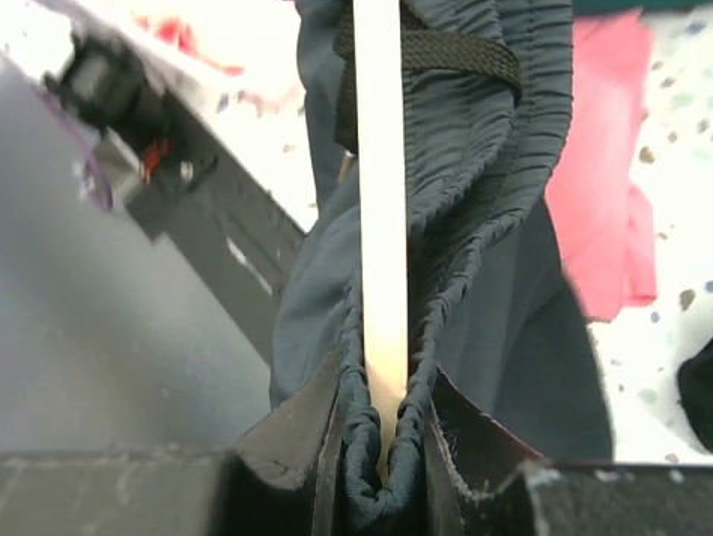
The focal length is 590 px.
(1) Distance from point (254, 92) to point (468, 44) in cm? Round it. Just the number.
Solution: 51
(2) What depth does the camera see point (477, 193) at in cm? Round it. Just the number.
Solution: 14
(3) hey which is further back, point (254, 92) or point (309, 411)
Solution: point (254, 92)
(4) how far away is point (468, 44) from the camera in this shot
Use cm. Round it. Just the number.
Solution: 15
